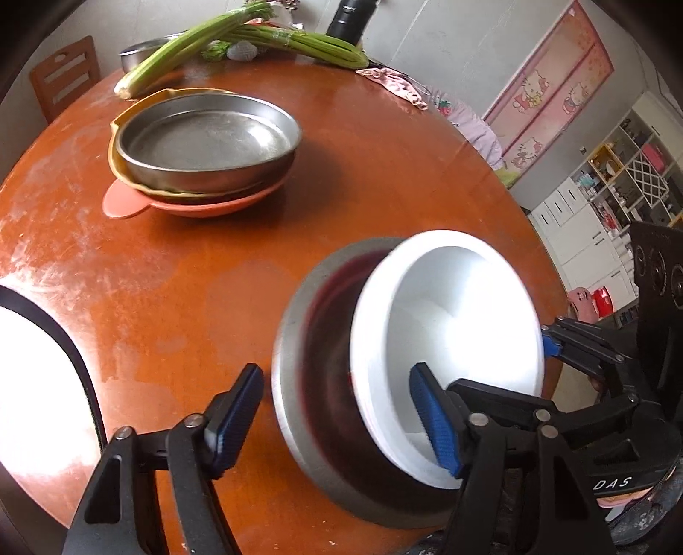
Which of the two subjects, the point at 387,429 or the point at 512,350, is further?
the point at 512,350

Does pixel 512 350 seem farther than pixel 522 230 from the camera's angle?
No

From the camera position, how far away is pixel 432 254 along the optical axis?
10.9 cm

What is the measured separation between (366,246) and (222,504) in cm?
14.6

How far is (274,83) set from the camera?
301 mm

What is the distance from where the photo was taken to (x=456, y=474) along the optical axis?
0.061m

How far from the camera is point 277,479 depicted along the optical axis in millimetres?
103

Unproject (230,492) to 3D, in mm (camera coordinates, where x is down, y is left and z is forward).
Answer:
(93, 52, 92)

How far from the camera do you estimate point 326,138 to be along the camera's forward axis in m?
0.251

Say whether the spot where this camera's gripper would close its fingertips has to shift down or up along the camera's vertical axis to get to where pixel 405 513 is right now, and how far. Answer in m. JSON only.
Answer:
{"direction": "down", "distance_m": 0.049}

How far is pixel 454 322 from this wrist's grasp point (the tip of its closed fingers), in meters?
0.070

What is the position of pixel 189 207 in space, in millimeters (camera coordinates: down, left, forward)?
(-49, 81, 120)

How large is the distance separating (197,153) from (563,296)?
495 mm

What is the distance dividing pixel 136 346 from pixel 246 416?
0.248 ft

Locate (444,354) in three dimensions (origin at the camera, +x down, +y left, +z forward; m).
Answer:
(0.030, -0.057, 0.133)

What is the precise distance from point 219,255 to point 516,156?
7.716ft

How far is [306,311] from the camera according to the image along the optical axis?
10.0 cm

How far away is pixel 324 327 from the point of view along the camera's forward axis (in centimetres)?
10.5

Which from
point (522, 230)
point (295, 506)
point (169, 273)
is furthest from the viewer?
point (522, 230)

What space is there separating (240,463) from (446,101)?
145.0 cm

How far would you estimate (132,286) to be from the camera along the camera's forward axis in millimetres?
118

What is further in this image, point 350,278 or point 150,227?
point 150,227

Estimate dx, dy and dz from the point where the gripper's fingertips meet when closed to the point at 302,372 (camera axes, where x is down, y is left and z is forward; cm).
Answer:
(-0.8, 1.3, -4.0)

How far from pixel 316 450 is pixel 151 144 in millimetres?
219

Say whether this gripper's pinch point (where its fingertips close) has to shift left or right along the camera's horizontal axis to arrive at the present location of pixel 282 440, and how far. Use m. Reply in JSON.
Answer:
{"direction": "left", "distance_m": 0.028}

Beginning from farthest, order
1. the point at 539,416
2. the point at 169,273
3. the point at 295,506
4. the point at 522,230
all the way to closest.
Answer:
the point at 522,230 → the point at 169,273 → the point at 295,506 → the point at 539,416

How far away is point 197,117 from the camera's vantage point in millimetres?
163
